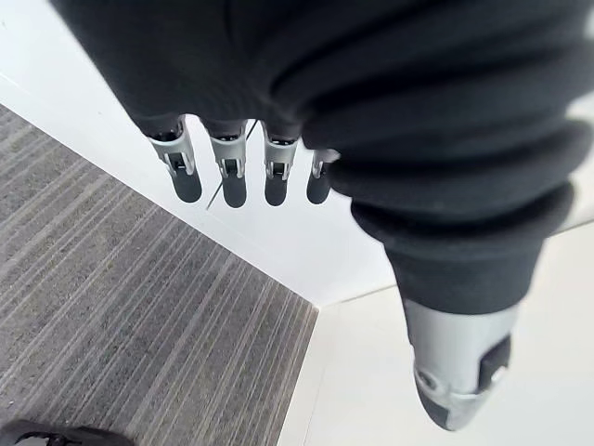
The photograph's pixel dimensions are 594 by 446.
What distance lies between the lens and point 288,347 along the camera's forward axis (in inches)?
26.23

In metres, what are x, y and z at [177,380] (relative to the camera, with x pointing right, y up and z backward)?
(-0.238, -0.282, -0.532)

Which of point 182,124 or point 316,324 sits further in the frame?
point 316,324

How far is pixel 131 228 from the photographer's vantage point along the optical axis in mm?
586

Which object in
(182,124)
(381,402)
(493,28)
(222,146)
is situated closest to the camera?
(493,28)

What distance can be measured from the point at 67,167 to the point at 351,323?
0.659 m

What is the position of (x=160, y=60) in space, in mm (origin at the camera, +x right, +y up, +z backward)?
(-34, 40, -67)

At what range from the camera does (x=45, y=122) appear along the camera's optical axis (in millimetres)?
534

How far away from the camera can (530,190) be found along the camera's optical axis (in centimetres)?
5.5

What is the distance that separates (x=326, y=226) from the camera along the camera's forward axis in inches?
17.98

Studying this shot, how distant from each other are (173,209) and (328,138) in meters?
0.630

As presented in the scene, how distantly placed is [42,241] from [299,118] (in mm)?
637

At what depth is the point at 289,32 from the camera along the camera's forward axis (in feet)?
0.174

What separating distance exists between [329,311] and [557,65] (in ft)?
2.285

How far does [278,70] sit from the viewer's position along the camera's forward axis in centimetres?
6.0

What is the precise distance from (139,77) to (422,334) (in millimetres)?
101

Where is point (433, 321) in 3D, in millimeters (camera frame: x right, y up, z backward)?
(34, -24, -74)

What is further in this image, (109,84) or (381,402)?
(381,402)

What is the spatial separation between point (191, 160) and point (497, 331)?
0.447 ft

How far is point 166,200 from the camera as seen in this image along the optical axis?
1.973 ft

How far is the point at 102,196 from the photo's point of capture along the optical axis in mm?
579

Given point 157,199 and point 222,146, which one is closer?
point 222,146

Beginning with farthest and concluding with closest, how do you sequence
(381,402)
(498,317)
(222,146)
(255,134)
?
(381,402) → (255,134) → (222,146) → (498,317)
